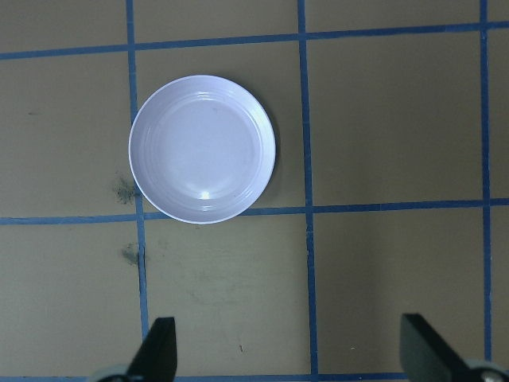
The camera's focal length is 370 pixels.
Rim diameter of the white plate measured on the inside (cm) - 18.8 cm
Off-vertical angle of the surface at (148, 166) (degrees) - 58 degrees
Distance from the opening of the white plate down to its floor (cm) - 2.2 cm
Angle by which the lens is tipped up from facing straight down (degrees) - 4 degrees
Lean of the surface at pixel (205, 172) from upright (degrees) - 89 degrees
